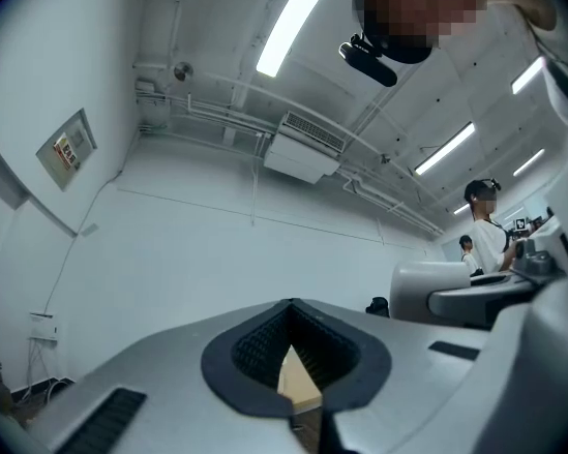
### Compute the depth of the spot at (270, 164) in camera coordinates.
6.8 ft

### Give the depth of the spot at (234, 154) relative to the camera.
7.1 ft

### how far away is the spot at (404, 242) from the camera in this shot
10.7 ft

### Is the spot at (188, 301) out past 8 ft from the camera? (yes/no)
no

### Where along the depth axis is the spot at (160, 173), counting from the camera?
5.1 ft

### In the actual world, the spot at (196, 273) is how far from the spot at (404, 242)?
13.9 ft

